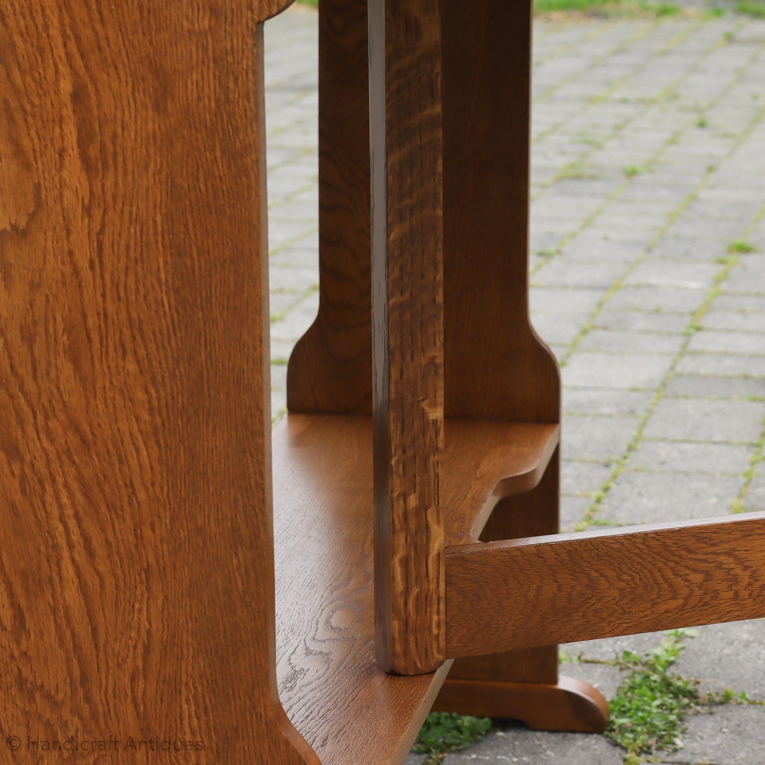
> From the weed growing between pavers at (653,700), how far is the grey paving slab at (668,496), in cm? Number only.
56
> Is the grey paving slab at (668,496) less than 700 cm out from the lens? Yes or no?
Yes.
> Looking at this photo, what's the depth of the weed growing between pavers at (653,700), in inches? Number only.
87
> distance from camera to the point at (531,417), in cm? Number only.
211
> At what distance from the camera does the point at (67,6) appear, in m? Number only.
1.35
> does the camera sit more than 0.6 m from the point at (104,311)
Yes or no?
Yes.
